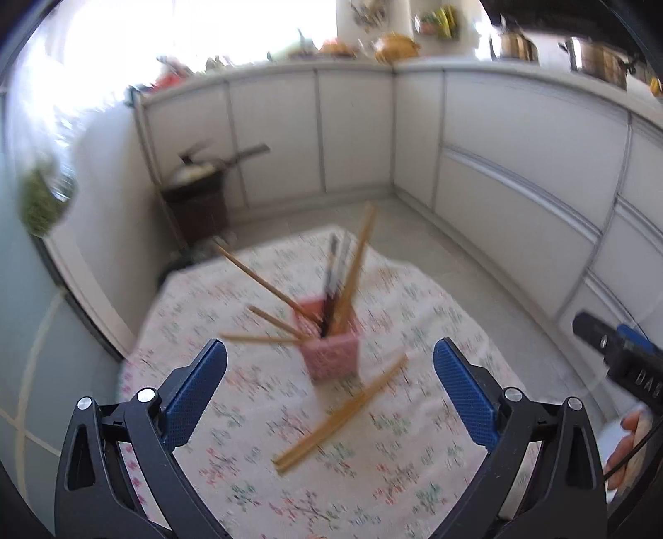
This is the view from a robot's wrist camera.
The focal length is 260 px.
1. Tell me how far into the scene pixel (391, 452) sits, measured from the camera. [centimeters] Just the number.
24.7
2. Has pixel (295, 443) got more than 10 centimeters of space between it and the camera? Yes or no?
Yes
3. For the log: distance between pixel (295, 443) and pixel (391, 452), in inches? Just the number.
4.7
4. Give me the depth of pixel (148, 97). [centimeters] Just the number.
69.9
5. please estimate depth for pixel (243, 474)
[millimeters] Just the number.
226
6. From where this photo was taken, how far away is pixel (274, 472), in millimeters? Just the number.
232
